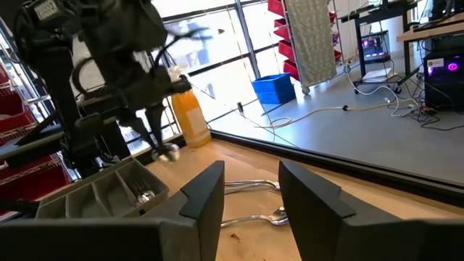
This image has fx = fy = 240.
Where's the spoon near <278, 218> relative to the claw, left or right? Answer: right
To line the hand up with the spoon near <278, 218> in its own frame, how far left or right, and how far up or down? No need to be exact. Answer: right 6 centimetres and down 19 centimetres
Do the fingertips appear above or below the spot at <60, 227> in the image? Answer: above
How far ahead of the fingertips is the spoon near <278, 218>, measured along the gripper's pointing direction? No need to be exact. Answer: 18 centimetres
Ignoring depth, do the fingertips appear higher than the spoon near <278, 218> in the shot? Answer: yes
